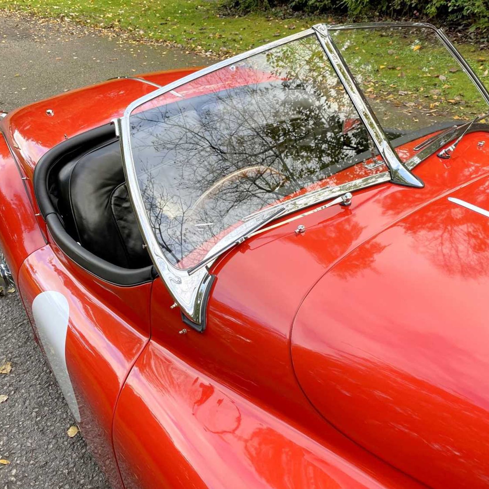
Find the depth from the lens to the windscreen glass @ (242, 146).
1.4 m
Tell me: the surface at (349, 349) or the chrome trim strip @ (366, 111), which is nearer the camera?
the surface at (349, 349)
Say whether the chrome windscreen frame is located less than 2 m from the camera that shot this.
yes
